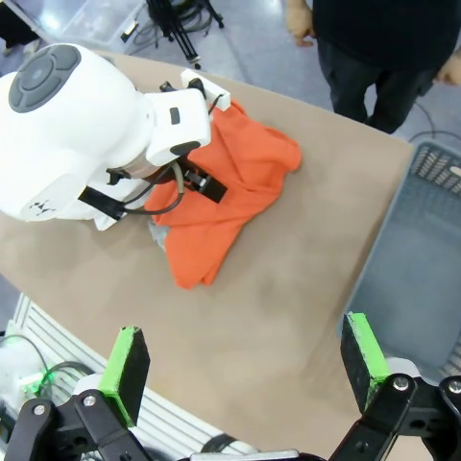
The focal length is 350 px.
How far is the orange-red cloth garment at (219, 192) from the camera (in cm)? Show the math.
Actual size ≈ 27.2 cm
Edge pixels: (170, 268), (264, 126)
Apparent size = √((264 - 170)² + (268 - 126)²) = 170 px
Depth = focal length × actual size / apparent size = 350 × 27.2 / 170 = 56.0 cm
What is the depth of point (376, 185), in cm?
56.3
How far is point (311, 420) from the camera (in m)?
0.531
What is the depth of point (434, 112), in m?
1.429
